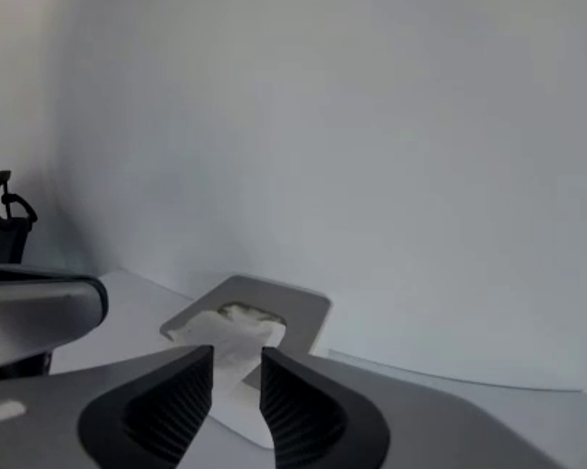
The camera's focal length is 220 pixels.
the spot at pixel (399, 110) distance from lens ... 177 millimeters.
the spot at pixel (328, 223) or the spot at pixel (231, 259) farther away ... The spot at pixel (231, 259).
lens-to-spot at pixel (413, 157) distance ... 185 millimeters.
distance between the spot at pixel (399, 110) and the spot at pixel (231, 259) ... 251 millimeters.
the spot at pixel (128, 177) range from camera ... 309 millimeters.
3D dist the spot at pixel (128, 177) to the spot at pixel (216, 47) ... 264 millimeters.
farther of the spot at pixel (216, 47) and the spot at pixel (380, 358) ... The spot at pixel (380, 358).
